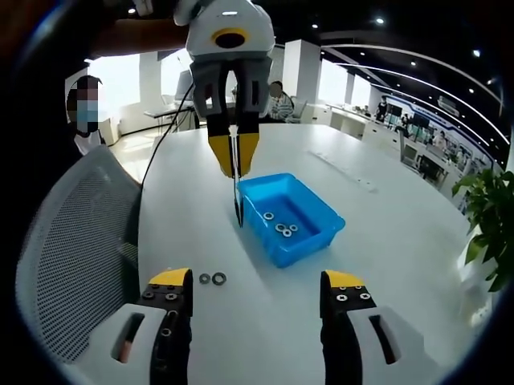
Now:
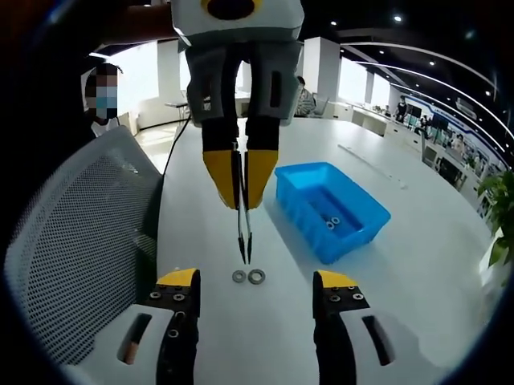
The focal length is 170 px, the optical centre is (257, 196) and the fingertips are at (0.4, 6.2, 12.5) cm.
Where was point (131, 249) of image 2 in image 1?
[116, 255]
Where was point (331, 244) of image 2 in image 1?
[283, 251]
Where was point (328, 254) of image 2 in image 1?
[281, 260]
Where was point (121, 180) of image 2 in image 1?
[107, 193]
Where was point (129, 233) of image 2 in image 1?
[114, 241]
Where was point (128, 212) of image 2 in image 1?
[113, 222]
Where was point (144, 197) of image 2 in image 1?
[126, 209]
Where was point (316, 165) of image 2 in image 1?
[278, 176]
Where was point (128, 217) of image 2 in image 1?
[114, 227]
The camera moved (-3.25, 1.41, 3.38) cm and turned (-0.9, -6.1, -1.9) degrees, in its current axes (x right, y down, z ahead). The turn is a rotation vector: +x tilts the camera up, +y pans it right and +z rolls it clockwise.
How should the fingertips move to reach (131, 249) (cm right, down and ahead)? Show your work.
Same point in image 1: (116, 255)
Lens distortion: too large to triangulate
Depth by eye ≈ 18.1 cm
Right of the camera ≈ -17.7 cm
Down from the camera ≈ 7.3 cm
From the fingertips = (right, down, depth) − fingertips = (-17.7, 7.3, 18.1) − (0.4, 6.2, 12.5) = (-18.1, 1.1, 5.6) cm
Is that point where the fingertips would close? no
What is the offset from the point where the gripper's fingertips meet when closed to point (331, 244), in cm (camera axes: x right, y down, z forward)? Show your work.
Same point in image 1: (283, 251)
Lens distortion: too large to triangulate
Depth by eye ≈ 16.8 cm
Right of the camera ≈ 8.0 cm
Down from the camera ≈ 5.2 cm
From the fingertips = (right, down, depth) − fingertips = (8.0, 5.2, 16.8) − (0.4, 6.2, 12.5) = (7.6, -1.0, 4.3) cm
Is that point where the fingertips would close? no
